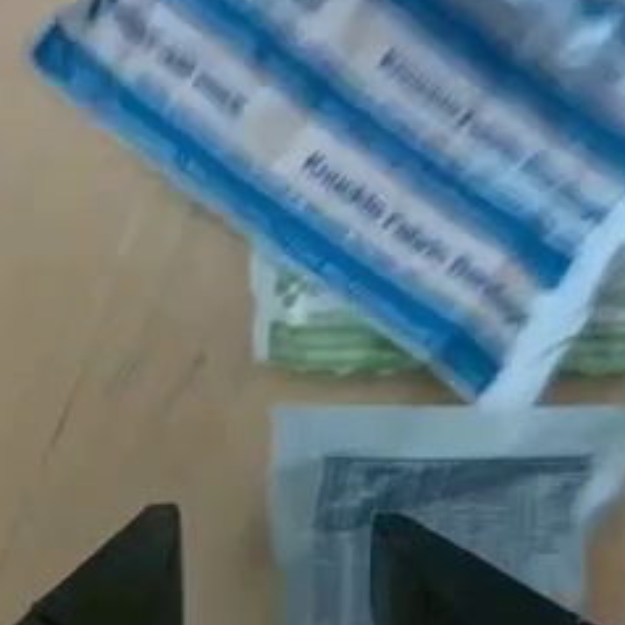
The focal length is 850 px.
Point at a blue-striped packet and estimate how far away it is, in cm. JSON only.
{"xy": [263, 48], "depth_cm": 11.3}
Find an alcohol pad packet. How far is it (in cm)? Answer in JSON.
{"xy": [508, 479], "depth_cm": 11.7}
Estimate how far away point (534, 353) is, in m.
0.116
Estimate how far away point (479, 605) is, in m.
0.079
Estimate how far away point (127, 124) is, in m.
0.115
